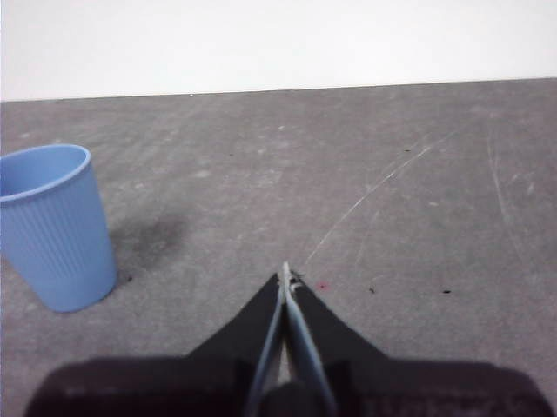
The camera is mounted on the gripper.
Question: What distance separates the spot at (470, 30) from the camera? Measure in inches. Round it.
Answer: Approximately 25 inches.

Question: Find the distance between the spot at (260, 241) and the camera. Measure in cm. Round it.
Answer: Approximately 35 centimeters.

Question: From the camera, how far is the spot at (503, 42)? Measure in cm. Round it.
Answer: Approximately 63 centimeters.

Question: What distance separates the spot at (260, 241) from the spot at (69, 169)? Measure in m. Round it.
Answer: Approximately 0.16 meters.

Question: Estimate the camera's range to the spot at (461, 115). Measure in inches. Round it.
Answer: Approximately 22 inches.

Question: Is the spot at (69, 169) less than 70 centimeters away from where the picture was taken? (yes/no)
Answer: Yes.

